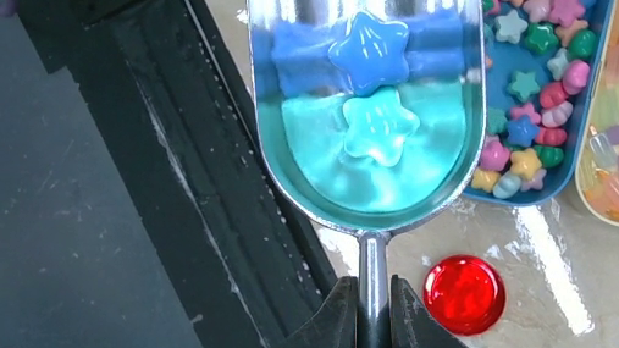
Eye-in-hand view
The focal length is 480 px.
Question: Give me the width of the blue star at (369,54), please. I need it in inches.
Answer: 0.7 inches

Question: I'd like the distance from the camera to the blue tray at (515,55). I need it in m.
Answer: 0.360 meters

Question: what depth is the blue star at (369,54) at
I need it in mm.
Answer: 116 millimeters

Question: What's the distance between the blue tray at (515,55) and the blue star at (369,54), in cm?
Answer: 27.9 centimeters

